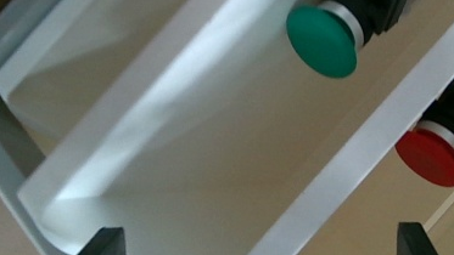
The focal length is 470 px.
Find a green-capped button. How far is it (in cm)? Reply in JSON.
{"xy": [320, 38], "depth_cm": 20.3}
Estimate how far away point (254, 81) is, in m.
0.222
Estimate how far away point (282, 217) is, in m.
0.153
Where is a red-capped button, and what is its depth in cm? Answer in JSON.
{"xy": [429, 156], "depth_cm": 24.3}
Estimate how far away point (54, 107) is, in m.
0.215
